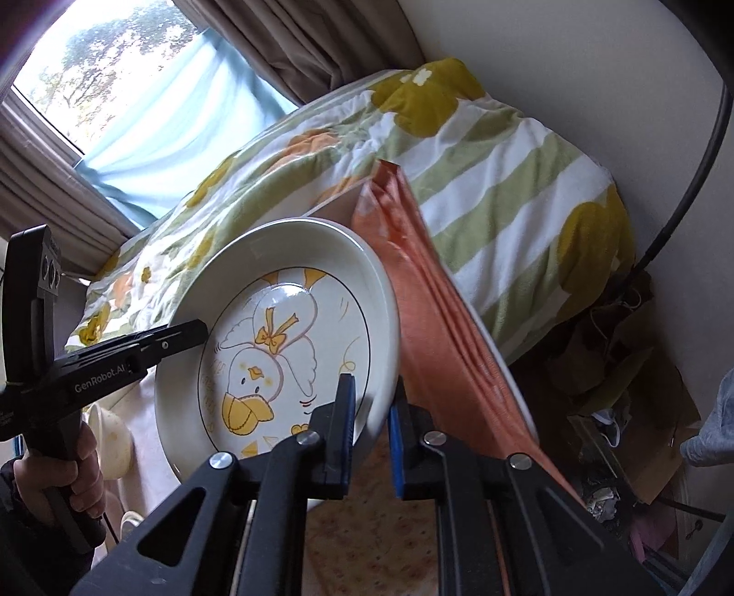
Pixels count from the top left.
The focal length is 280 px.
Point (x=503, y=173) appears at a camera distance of 14.9 in.
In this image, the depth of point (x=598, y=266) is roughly 12.2 in.
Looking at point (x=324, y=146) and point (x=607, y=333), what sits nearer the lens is point (x=607, y=333).
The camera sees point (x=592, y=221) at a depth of 11.4 in.
